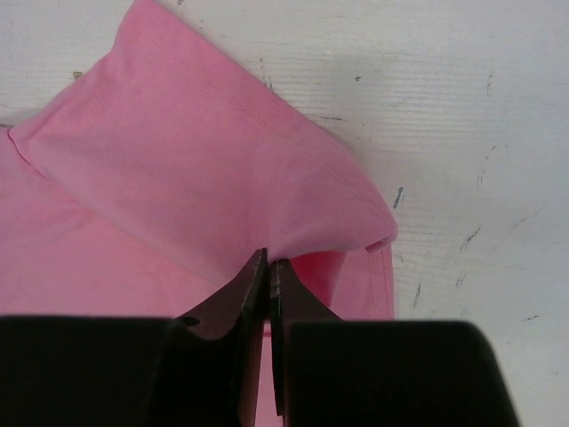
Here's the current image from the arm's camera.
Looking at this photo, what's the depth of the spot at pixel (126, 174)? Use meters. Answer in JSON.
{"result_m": 0.199}

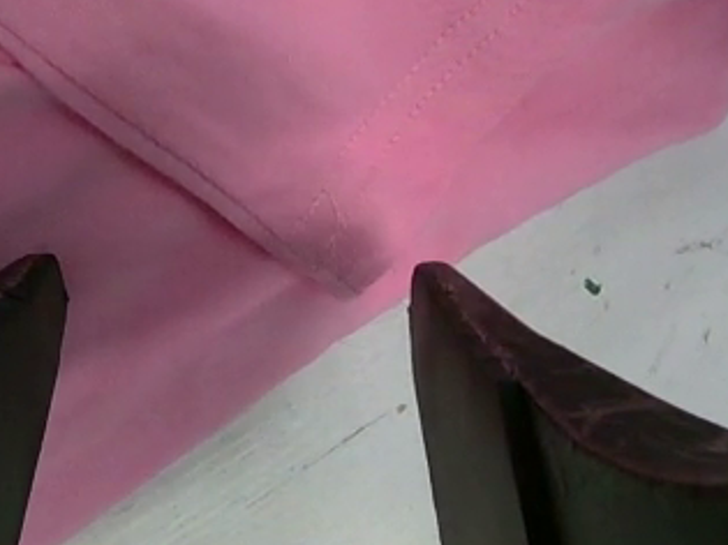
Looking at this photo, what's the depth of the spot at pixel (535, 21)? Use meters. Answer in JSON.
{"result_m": 0.176}

